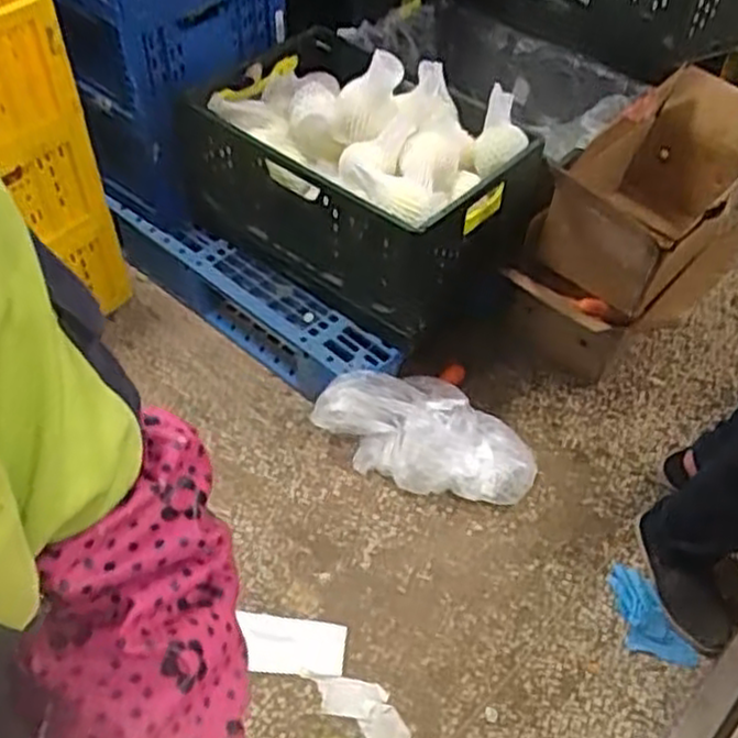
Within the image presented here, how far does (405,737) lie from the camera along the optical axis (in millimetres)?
1267

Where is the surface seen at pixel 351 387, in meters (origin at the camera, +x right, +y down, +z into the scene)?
(-0.031, 0.035, 1.513)

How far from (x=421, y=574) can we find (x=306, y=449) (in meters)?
0.34

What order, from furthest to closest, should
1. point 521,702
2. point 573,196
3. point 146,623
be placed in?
1. point 573,196
2. point 521,702
3. point 146,623

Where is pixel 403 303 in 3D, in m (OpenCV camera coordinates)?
(0.062, -0.118, 1.506)

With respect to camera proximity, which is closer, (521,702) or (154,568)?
(154,568)

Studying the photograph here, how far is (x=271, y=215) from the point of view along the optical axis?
1.63m

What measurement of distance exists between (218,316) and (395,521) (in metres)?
0.59

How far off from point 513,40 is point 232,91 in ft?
2.15

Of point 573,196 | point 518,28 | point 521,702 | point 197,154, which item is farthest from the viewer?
point 518,28

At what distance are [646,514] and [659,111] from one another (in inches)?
31.50

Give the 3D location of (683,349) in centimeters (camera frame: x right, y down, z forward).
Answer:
(68.4, -4.3, 177.4)

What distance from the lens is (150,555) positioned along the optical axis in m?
0.36

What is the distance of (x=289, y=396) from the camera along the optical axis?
170.8 cm

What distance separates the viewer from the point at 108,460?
321mm

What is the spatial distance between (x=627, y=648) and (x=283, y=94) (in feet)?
4.01

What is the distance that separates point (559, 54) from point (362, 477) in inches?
39.25

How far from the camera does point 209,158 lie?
5.351ft

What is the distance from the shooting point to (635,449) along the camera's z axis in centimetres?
162.5

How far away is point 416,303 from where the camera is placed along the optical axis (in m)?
1.49

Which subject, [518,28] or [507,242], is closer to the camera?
[507,242]

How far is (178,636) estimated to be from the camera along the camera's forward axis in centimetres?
36.1

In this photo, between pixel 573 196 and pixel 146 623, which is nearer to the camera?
pixel 146 623
